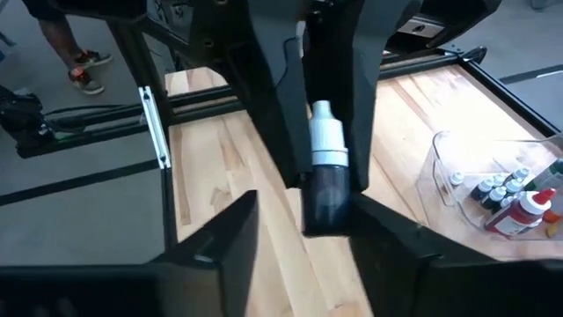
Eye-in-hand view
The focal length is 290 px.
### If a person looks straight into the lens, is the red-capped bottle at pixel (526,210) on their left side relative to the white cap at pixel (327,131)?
yes

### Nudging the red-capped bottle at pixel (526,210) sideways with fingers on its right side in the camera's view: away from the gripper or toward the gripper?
toward the gripper

